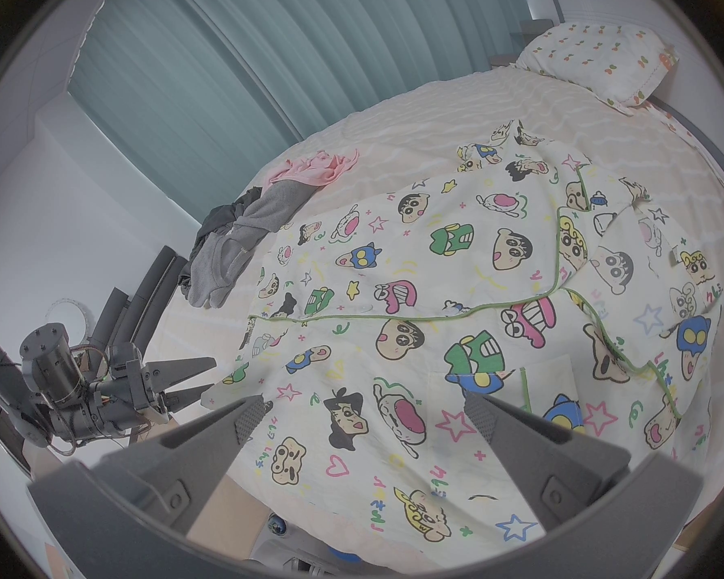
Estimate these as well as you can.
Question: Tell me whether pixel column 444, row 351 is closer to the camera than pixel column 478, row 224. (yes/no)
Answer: Yes.

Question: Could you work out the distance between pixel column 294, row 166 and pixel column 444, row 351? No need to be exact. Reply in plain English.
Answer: The Euclidean distance from pixel column 294, row 166 to pixel column 444, row 351 measures 0.60m.

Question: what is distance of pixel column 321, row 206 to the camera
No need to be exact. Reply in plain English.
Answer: The z-distance from the camera to pixel column 321, row 206 is 0.42m.

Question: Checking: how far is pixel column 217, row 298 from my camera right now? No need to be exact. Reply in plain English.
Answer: The camera sees pixel column 217, row 298 at a depth of 0.41m.

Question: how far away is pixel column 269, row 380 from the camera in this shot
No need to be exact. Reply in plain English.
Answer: In this image, the depth of pixel column 269, row 380 is roughly 0.23m.

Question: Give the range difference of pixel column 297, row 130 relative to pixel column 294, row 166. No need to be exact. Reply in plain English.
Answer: The distance from the camera to pixel column 297, row 130 minus the distance to pixel column 294, row 166 comes out to 0.68m.

